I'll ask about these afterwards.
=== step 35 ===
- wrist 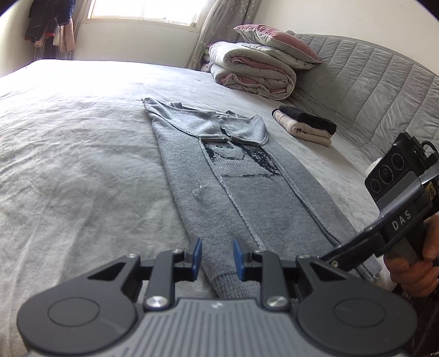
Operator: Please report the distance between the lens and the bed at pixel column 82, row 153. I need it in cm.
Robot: 24.7
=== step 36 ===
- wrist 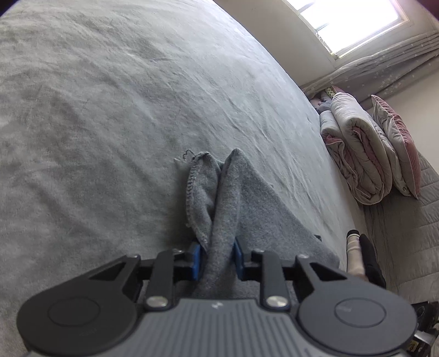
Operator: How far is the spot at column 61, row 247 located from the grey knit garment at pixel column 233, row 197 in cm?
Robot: 13.4
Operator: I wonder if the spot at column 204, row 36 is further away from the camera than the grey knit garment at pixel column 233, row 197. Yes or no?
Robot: Yes
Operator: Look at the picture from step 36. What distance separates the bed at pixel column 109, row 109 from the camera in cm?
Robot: 14.6
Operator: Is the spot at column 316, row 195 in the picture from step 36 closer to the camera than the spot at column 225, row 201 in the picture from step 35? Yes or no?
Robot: No
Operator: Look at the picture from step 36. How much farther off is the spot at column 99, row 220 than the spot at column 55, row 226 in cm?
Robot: 2.3
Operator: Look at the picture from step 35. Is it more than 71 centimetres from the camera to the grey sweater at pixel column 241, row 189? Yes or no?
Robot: No
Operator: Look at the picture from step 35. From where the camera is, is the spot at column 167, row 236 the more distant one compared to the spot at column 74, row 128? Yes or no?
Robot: No
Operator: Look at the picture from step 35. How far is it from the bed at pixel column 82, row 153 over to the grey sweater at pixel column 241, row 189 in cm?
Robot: 23.8
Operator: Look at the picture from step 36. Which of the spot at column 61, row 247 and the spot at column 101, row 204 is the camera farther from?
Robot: spot at column 101, row 204
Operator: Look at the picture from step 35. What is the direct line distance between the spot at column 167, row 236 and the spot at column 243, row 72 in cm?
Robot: 112.1
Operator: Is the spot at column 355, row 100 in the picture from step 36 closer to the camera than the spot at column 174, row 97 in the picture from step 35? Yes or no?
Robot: No
